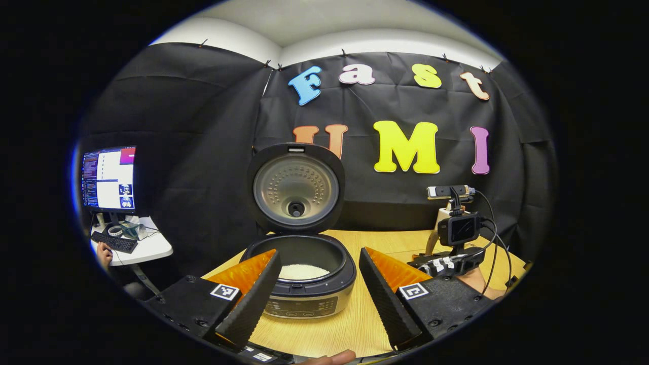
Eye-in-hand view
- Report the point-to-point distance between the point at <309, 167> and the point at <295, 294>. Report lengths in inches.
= 10.5
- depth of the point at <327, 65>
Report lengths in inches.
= 31.4
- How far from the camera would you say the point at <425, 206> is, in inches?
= 26.2
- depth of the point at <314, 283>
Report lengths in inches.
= 7.6
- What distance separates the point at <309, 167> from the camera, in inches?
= 13.1
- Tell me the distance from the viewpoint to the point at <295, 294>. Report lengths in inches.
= 6.5
